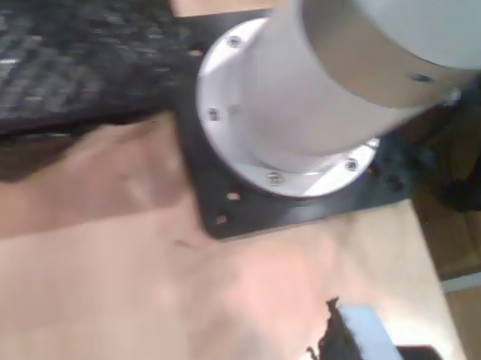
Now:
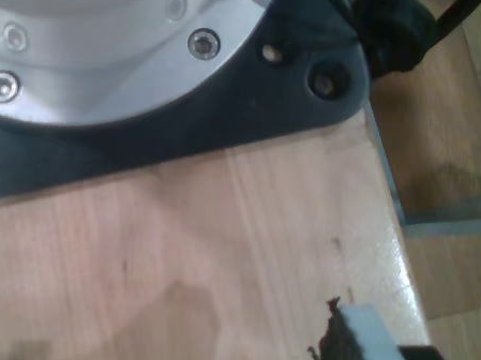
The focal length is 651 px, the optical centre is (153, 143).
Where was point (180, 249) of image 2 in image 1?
[340, 255]
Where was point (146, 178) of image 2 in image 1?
[322, 223]
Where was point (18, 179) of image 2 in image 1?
[273, 221]
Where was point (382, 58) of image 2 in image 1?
[414, 174]
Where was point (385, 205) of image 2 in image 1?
[421, 238]
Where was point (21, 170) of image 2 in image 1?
[274, 217]
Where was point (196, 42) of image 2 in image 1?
[348, 163]
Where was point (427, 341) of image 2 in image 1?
[444, 297]
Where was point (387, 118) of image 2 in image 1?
hidden
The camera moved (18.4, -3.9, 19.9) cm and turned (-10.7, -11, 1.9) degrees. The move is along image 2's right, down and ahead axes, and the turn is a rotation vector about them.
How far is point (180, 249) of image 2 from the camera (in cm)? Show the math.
Match in image 1: (340, 255)
Lens distortion: small
Corrected for the turn = (340, 255) rotated by (10.7, 11, -1.9) degrees = (483, 127)
Parallax in x = 483 − 180 = 303 px
Pixels from centre = 483 − 153 = 330 px
Depth = (focal length × move right − pixels from centre × move ahead) ÷ parallax = (651 × 18.4 − 330 × 19.9) ÷ 303 = (11978.4 − 6567) ÷ 303 = 5411.4 ÷ 303 = 17.9 cm
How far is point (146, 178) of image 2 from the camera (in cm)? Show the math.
Match in image 1: (322, 223)
Lens distortion: small
Corrected for the turn = (322, 223) rotated by (10.7, 11, -1.9) degrees = (464, 94)
Parallax in x = 464 − 146 = 318 px
Pixels from centre = 464 − 153 = 311 px
Depth = (focal length × move right − pixels from centre × move ahead) ÷ parallax = (651 × 18.4 − 311 × 19.9) ÷ 318 = (11978.4 − 6188.9) ÷ 318 = 5789.5 ÷ 318 = 18.2 cm
